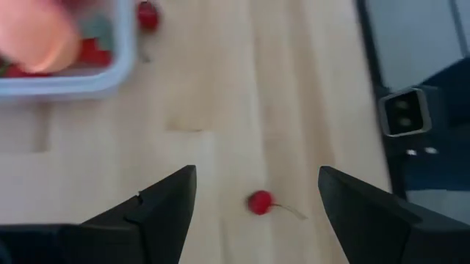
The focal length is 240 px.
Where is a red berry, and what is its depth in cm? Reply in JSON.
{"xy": [147, 12], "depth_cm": 20.8}
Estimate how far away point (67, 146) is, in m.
0.189
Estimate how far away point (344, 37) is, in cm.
27.9
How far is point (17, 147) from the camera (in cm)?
18.0
